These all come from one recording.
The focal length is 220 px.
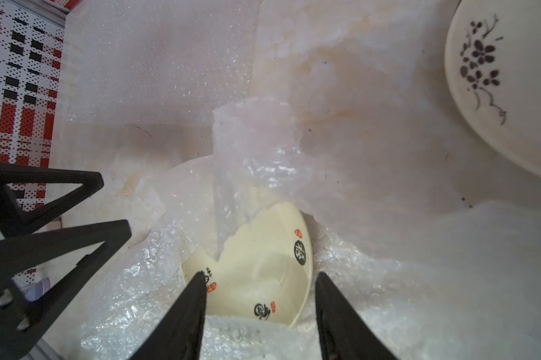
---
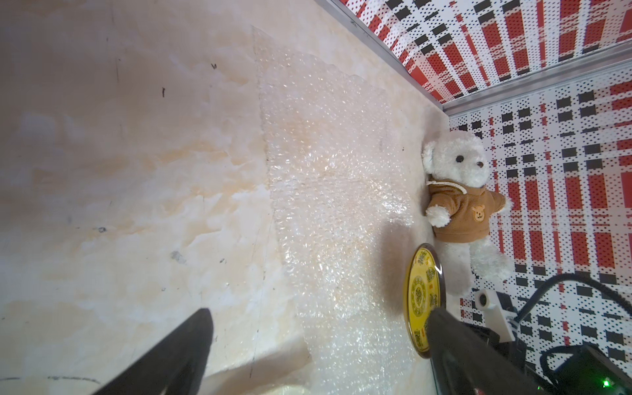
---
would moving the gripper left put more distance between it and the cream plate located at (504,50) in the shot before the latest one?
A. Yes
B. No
A

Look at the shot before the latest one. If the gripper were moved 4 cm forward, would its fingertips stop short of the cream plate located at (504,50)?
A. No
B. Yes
B

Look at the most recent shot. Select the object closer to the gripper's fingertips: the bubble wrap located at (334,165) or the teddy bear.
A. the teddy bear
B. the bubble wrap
B

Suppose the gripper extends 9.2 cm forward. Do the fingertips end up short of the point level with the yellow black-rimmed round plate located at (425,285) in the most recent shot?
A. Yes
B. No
A

